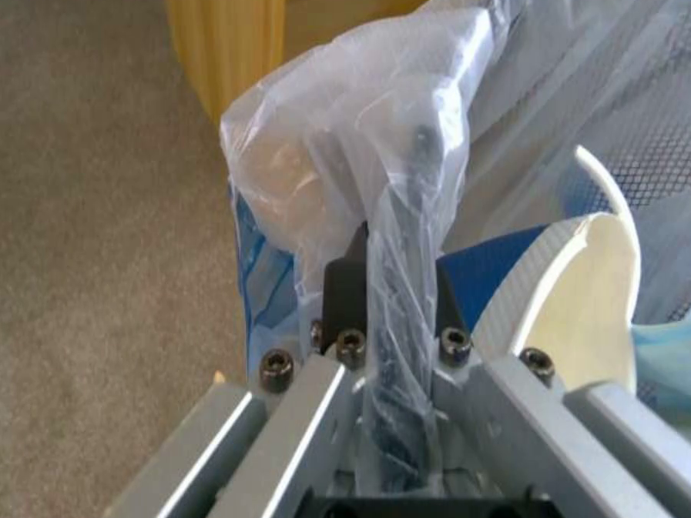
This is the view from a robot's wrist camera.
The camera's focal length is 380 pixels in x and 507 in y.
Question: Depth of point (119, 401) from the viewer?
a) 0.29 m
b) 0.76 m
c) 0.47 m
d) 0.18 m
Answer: c

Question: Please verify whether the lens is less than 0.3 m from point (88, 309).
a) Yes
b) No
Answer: b

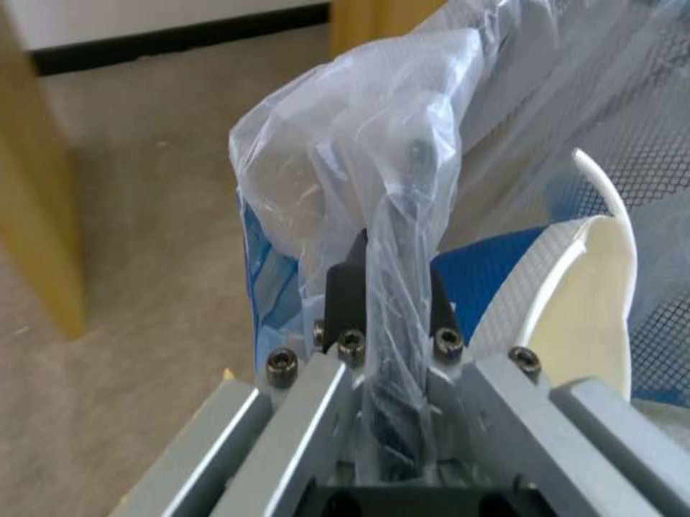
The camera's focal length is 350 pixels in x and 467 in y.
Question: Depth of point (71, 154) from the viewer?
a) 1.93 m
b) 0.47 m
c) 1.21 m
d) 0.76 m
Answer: d

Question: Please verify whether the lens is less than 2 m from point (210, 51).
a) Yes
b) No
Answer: a

